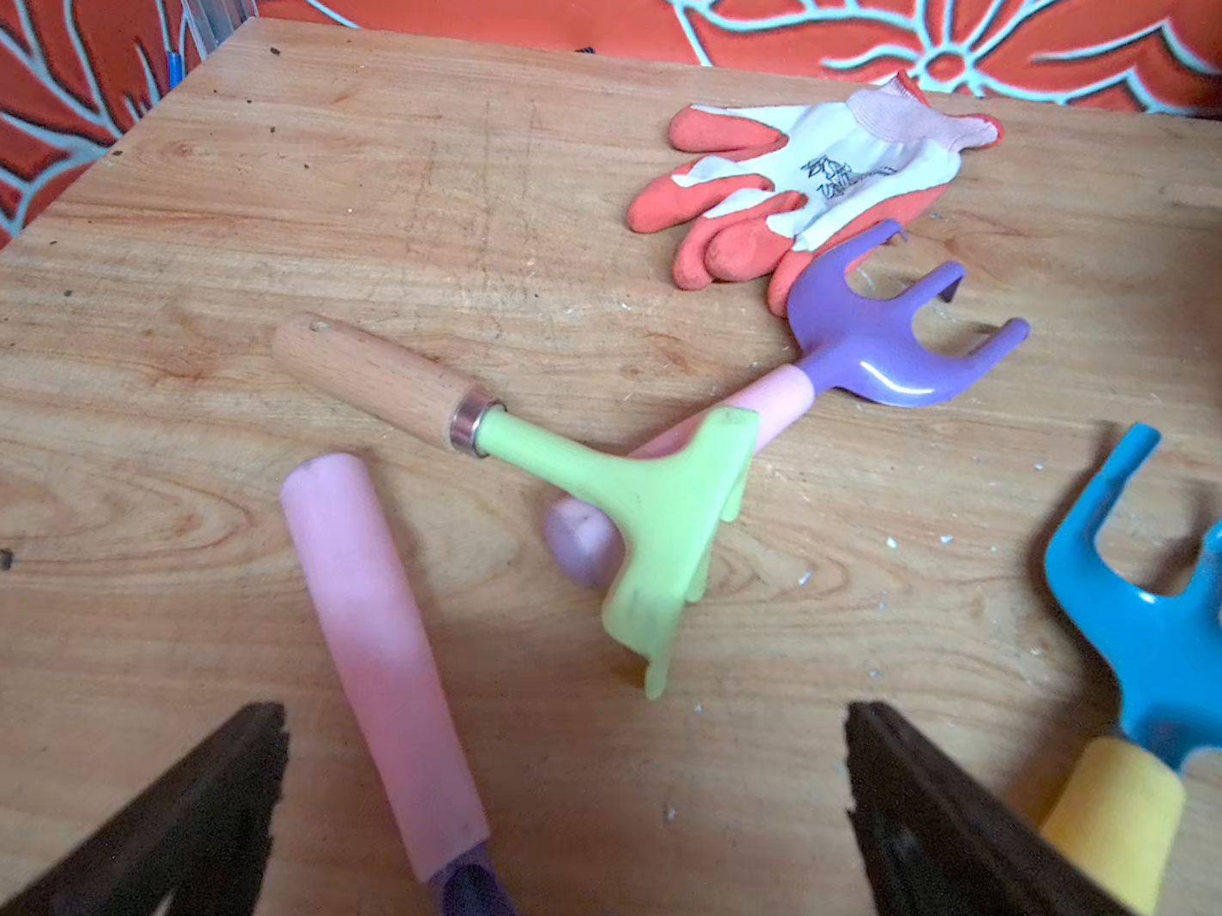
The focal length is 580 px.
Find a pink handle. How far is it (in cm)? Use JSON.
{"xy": [329, 502], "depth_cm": 15.8}
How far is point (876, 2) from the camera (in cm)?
37.8
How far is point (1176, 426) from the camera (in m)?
0.217
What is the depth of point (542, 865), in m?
0.134
